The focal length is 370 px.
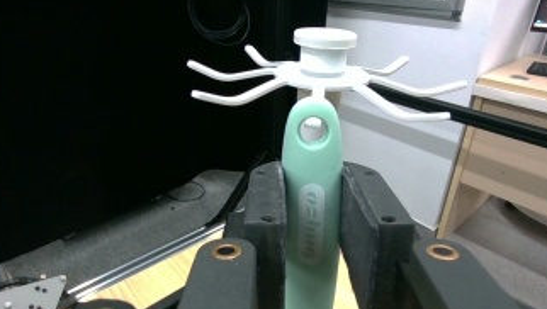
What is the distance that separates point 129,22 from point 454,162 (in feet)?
4.36

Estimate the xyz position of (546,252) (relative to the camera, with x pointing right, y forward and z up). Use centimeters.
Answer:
(118.9, 156.2, -42.7)

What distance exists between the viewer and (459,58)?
1.29 metres

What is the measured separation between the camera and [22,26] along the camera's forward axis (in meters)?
1.14

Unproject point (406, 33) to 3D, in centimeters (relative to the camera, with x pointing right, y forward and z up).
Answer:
(50.9, 141.6, 46.3)

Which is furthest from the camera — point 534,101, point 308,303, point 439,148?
point 439,148

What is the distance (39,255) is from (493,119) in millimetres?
1688

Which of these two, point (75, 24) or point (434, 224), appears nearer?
point (75, 24)

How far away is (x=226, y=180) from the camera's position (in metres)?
2.07

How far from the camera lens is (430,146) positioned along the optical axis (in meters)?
1.47

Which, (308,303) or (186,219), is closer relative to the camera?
(308,303)

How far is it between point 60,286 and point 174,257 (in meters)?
0.28

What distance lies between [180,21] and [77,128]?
1.888 feet

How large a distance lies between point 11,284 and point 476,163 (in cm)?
146.4

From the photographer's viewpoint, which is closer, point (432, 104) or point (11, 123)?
point (432, 104)

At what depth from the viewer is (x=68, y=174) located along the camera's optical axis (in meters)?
1.41

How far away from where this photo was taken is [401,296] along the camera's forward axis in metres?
0.07

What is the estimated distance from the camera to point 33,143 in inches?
50.21

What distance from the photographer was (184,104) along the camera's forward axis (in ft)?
5.49

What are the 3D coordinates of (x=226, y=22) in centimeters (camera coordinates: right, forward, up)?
(-19.8, 159.7, 55.9)

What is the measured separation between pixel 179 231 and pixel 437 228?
3.734 ft

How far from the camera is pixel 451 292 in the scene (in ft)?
0.18

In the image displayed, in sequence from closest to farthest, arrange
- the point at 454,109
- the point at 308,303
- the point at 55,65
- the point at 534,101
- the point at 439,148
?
1. the point at 308,303
2. the point at 454,109
3. the point at 534,101
4. the point at 55,65
5. the point at 439,148
